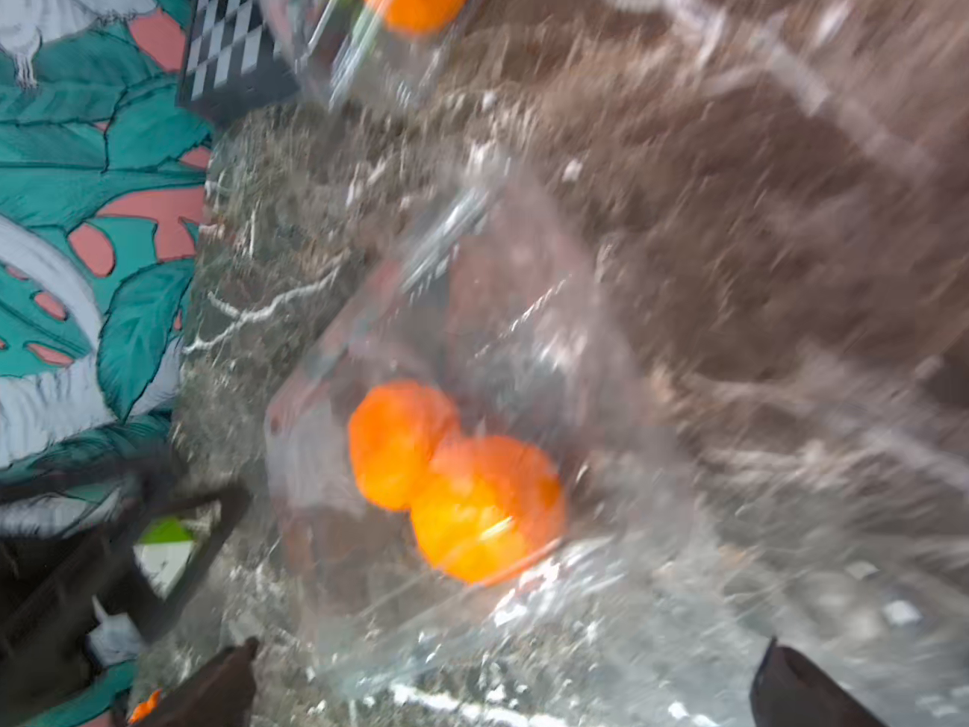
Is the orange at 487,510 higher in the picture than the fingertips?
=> Yes.
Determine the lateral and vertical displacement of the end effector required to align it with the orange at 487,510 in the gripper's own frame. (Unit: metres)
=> You'd move 0.007 metres left and 0.028 metres down.
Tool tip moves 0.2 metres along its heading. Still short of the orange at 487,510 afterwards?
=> no
